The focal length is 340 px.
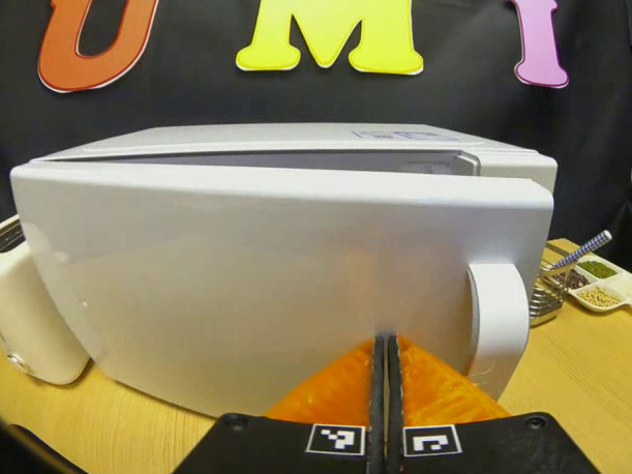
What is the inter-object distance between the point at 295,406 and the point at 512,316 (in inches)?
3.52

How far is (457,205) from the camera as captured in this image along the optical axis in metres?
0.12

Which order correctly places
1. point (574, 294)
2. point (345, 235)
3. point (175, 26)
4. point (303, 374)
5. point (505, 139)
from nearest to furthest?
point (345, 235) < point (303, 374) < point (574, 294) < point (175, 26) < point (505, 139)

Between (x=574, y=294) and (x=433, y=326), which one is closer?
(x=433, y=326)

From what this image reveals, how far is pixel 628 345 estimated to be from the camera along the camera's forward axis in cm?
25.1

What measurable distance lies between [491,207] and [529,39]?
2.195ft

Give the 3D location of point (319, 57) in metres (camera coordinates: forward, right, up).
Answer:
(0.479, -0.011, 0.336)

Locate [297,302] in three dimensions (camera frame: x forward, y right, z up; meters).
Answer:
(0.142, -0.009, -0.032)

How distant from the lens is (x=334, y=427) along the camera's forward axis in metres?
0.07

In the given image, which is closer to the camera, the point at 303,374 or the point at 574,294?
the point at 303,374

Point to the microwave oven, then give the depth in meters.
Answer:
(286, 272), 0.136 meters

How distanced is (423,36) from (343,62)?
16.7 cm

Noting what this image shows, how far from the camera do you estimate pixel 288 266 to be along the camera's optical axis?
135mm

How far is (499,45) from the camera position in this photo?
18.66 inches

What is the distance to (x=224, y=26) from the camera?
440 millimetres

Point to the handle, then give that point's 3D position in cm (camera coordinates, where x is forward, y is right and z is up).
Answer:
[498, 324], at (11.1, 6.8, -4.1)

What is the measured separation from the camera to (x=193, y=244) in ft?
0.45

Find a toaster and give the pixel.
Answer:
(17, 298)

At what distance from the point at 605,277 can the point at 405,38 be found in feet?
1.93

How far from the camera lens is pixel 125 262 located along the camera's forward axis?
0.15 meters
